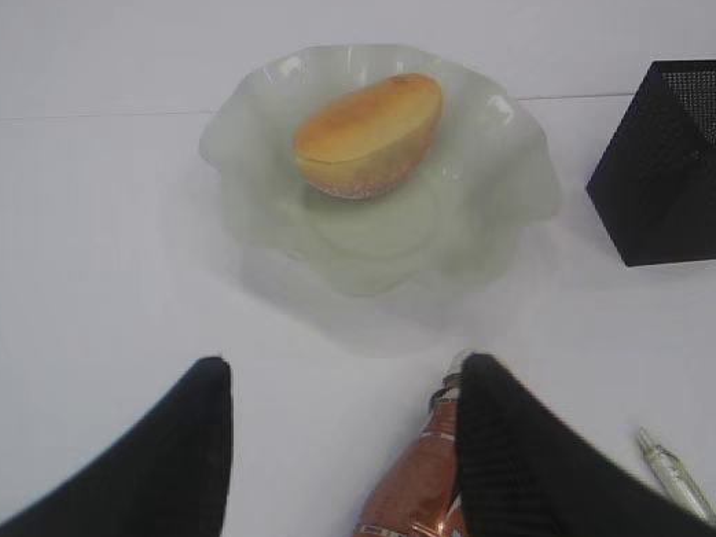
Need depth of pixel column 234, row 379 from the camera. 37.1 cm
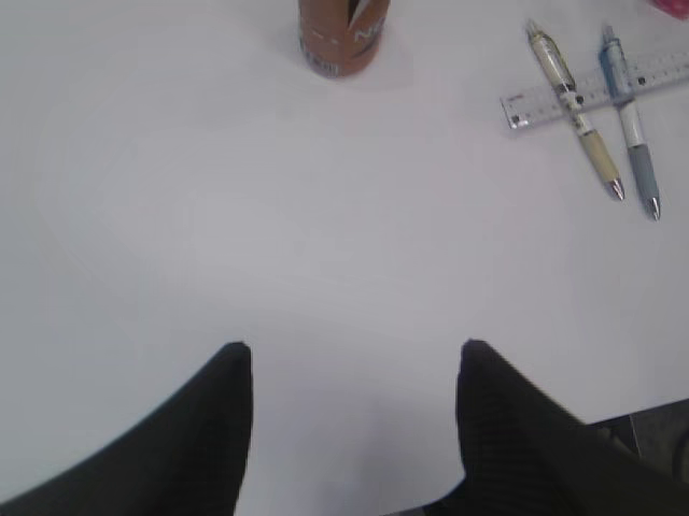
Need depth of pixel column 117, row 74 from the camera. 37.6 cm
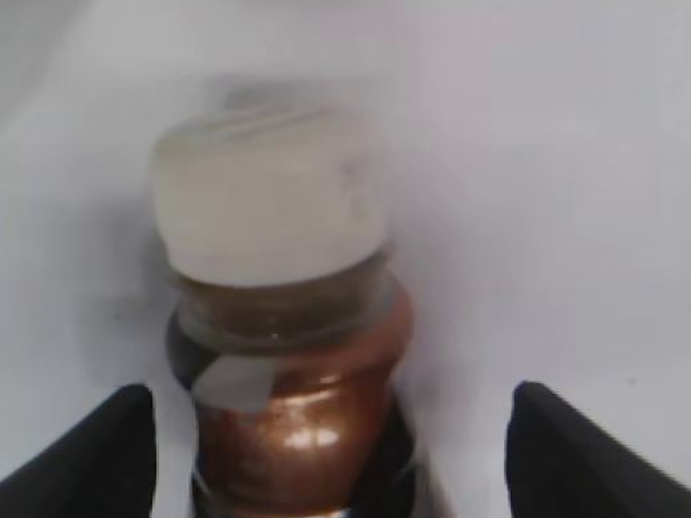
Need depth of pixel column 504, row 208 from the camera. 12.5 cm
